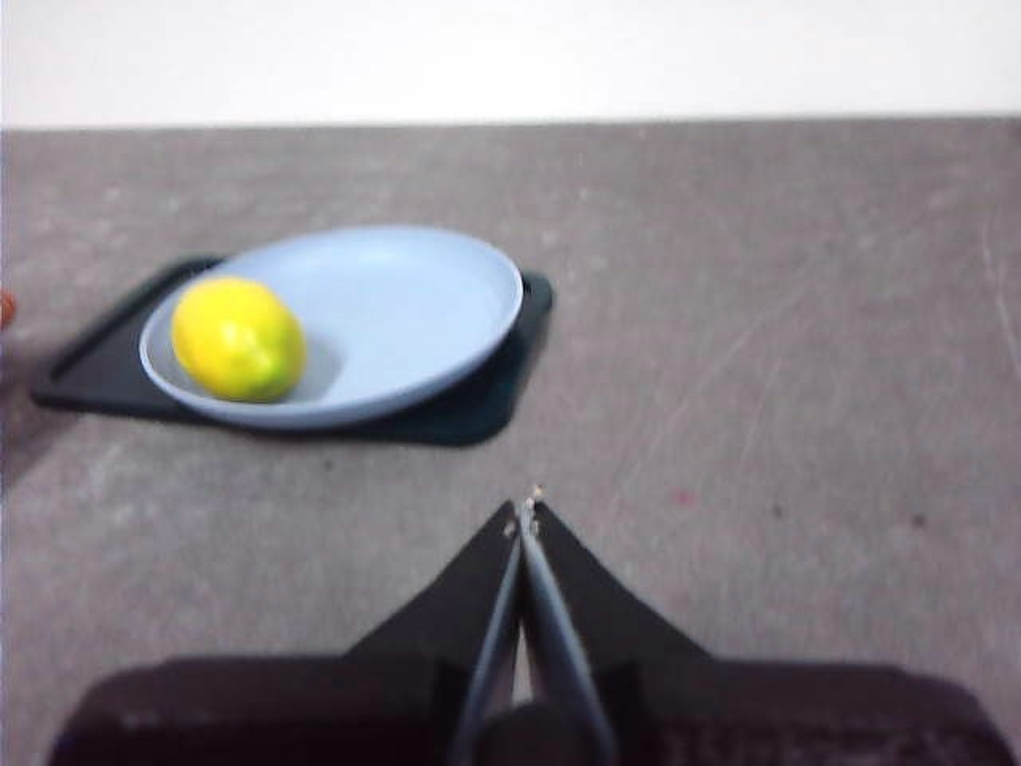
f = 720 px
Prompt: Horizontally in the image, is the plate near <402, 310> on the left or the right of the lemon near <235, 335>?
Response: Right

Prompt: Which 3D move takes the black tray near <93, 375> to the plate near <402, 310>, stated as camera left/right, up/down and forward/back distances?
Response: Right: 6.6 inches; up: 1.5 inches; forward: 0.9 inches

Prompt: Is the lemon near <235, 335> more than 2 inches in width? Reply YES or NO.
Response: YES

